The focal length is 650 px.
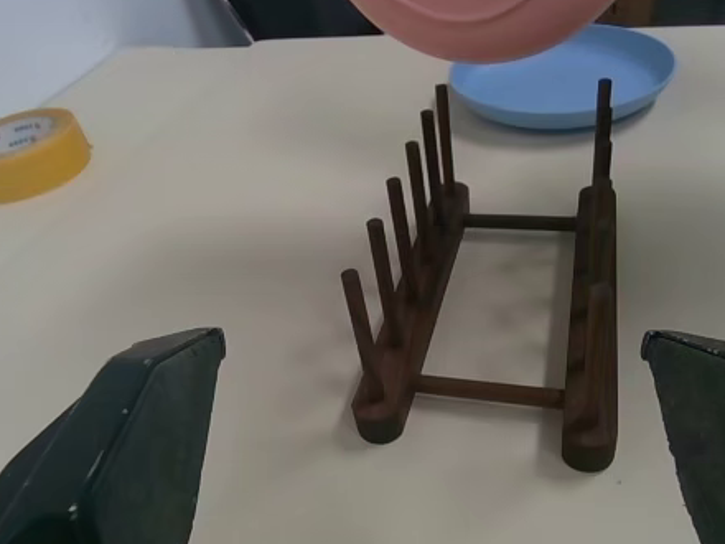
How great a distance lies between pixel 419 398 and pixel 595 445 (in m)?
0.088

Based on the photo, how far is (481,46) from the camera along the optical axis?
31.8 centimetres

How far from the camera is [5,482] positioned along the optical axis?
0.204 feet

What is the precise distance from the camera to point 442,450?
28.6 cm

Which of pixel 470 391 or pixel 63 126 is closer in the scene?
pixel 470 391

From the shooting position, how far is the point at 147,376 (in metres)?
0.076

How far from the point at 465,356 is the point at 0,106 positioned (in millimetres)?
543

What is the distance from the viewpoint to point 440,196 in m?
0.394

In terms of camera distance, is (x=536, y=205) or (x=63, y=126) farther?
(x=63, y=126)

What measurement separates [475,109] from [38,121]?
375mm

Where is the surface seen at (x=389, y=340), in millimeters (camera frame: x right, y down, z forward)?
(14, 35, 324)

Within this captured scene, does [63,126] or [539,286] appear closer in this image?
[539,286]

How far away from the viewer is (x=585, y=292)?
331 millimetres

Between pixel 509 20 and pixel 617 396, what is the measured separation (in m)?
0.179

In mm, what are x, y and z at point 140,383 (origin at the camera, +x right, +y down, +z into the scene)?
(-25, 13, 74)

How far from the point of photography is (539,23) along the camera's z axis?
0.987 ft

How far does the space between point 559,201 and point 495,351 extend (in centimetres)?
14.1

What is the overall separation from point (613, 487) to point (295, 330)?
0.184 meters

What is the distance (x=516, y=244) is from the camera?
396 mm

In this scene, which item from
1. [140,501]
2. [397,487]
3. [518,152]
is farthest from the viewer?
[518,152]

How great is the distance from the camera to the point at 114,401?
0.071 m

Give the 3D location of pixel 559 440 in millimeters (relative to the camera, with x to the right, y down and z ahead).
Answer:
(87, 75, 281)

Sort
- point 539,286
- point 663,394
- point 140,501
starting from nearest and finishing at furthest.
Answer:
1. point 140,501
2. point 663,394
3. point 539,286
